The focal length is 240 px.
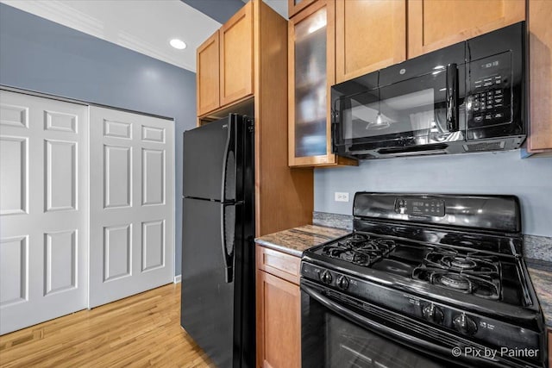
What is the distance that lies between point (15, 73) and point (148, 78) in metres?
1.06

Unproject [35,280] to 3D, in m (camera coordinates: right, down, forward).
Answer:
(-2.17, 0.87, 2.13)

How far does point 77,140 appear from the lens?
234cm

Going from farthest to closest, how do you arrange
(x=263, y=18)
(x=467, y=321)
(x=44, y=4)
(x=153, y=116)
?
(x=153, y=116)
(x=44, y=4)
(x=263, y=18)
(x=467, y=321)

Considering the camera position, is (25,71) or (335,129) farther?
(25,71)

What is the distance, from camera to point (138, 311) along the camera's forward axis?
7.75 feet

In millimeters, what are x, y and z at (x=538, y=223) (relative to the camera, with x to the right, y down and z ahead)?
(1223, 185, 1102)

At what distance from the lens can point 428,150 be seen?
1.23 meters

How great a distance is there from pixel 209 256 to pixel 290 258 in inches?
24.7

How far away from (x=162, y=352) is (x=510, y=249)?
229 cm

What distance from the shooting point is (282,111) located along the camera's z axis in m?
1.66

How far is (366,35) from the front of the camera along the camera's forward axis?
130 cm

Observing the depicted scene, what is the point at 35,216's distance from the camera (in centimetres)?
213

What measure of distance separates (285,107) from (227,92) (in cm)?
45

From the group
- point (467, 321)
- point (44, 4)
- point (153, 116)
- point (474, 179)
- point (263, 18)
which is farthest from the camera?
point (153, 116)

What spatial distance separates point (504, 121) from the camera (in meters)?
0.90

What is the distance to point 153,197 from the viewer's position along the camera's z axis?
2809mm

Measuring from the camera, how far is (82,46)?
89.1 inches

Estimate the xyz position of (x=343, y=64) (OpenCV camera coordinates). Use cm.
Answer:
(40, -70, 139)

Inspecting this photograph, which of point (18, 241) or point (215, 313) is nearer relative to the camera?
point (215, 313)

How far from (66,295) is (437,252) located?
10.3 feet

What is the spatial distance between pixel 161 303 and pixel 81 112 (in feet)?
6.96
